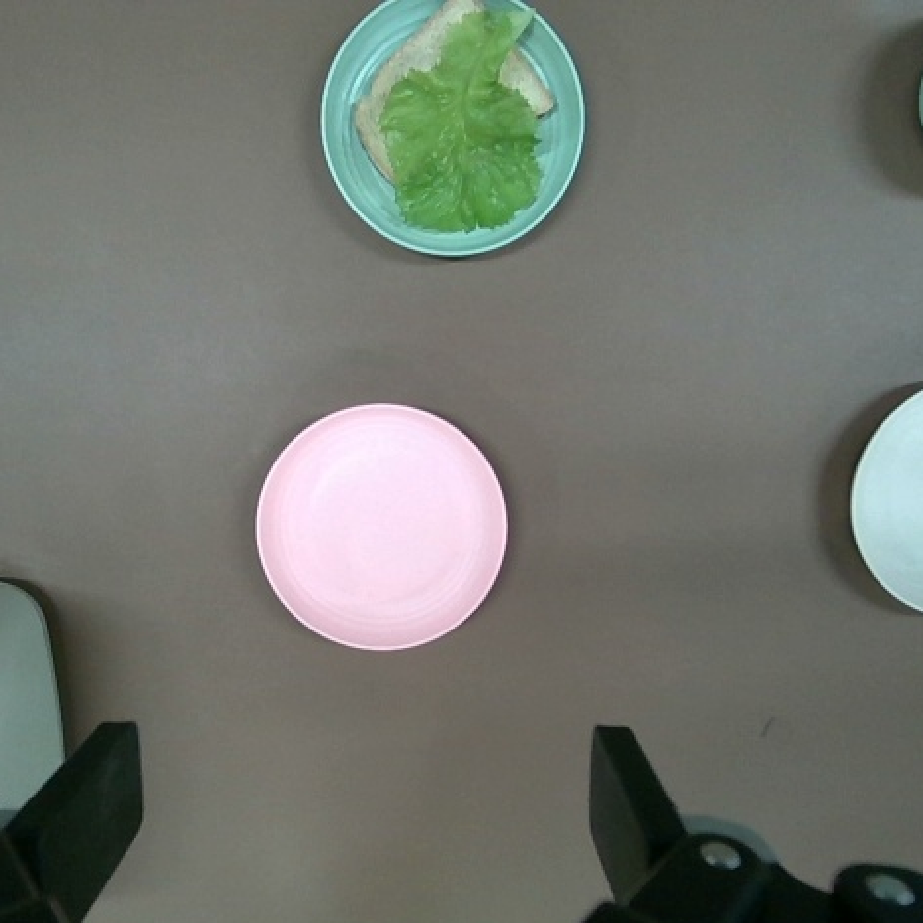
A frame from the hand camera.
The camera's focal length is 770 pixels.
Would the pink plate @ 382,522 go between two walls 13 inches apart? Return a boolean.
True
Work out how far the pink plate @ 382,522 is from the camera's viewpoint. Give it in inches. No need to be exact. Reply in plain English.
About 25 inches from the camera.
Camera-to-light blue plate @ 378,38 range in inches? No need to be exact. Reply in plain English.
About 22 inches.
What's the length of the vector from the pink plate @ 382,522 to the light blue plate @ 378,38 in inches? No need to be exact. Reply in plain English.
It comes to 15 inches.
